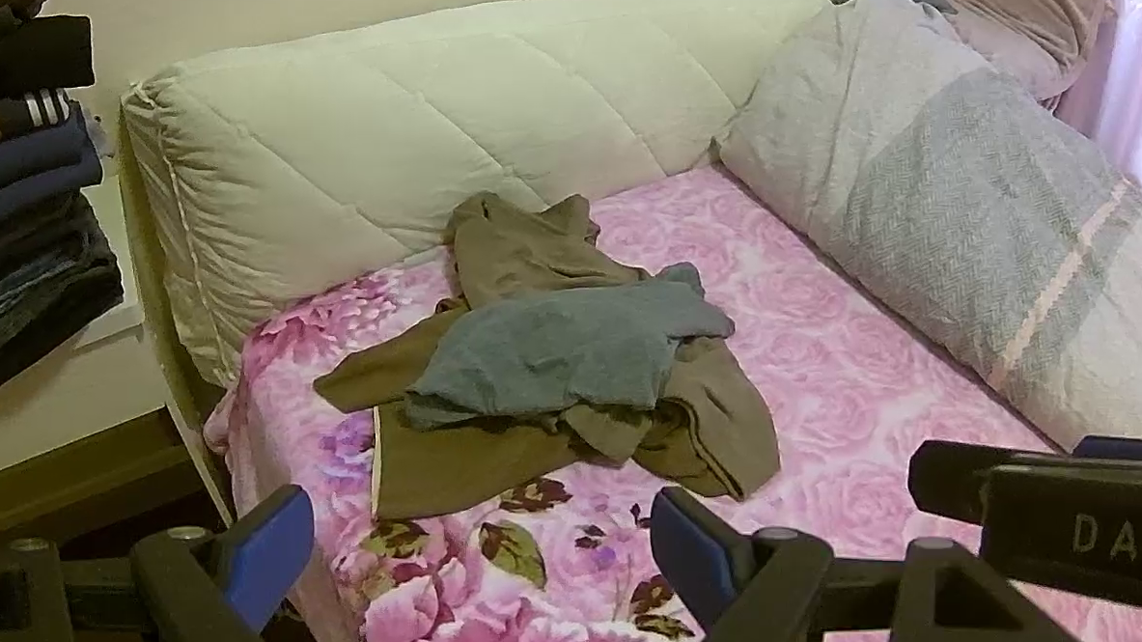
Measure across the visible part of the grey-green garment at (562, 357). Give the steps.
Physical size ≈ 39.2 cm
Edges: (409, 388), (732, 323)
Apparent size = √((732 - 409)² + (388 - 323)²) = 329 px
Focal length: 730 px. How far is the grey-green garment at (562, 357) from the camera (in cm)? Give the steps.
Depth = focal length · physical size / apparent size = 730 · 39.2 / 329 = 87.0 cm
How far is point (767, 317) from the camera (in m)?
0.873
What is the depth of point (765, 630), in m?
0.074
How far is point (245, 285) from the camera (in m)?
0.989
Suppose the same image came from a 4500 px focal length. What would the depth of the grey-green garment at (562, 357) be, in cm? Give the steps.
Depth = focal length · physical size / apparent size = 4500 · 39.2 / 329 = 536.2 cm
